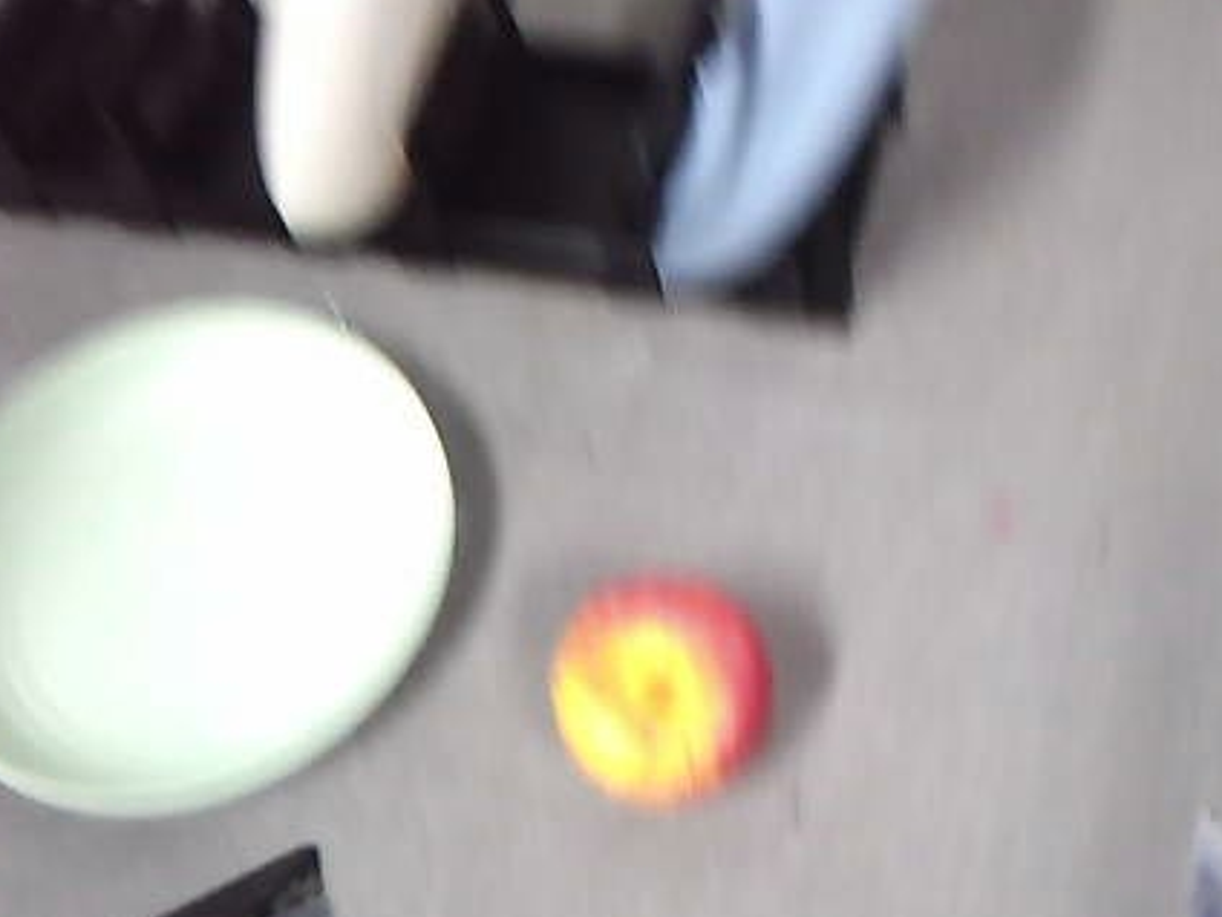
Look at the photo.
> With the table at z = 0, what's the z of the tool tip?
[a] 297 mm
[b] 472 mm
a
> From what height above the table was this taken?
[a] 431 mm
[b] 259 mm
a
